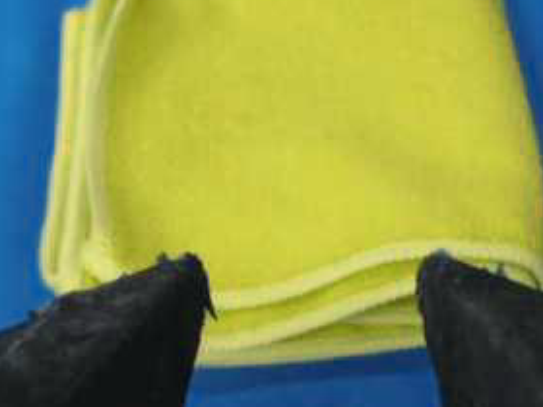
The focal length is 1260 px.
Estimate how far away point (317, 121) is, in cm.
39.3
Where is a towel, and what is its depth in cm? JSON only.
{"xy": [305, 128], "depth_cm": 39.2}
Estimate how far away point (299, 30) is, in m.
0.419
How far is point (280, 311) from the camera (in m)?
0.355
